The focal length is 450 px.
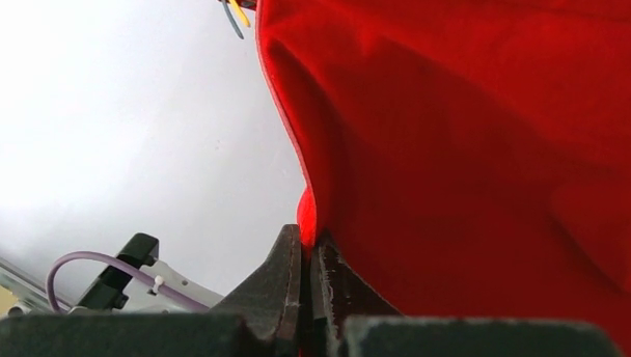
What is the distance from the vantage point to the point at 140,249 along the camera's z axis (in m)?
0.416

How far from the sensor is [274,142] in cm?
75.4

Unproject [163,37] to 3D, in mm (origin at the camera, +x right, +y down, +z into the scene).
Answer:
(-245, -227, 722)

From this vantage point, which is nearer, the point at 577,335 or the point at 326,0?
the point at 577,335

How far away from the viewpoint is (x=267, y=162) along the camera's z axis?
0.765 metres

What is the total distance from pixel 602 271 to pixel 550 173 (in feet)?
0.142

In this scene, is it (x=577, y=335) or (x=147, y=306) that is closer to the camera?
(x=577, y=335)

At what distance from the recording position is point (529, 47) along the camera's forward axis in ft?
0.497

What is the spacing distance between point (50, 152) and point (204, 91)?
309mm

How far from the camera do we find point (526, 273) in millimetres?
165

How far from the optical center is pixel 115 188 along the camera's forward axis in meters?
0.801

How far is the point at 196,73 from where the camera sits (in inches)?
28.88

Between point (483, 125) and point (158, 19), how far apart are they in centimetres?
67.8

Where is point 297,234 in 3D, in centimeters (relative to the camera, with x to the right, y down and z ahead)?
(-0.5, 1.6, 13.0)

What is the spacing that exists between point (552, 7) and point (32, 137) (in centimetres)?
86.1

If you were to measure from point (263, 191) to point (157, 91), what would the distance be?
0.243 m

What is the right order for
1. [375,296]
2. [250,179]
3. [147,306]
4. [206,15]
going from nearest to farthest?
[375,296] → [147,306] → [206,15] → [250,179]

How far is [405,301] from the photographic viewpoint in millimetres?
152

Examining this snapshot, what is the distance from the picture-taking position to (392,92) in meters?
0.152

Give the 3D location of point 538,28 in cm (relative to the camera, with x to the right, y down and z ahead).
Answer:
(7.4, -5.0, 15.0)

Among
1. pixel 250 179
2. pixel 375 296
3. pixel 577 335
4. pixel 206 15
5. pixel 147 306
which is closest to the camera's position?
pixel 577 335

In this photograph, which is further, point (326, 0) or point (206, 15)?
point (206, 15)

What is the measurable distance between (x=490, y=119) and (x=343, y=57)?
57mm
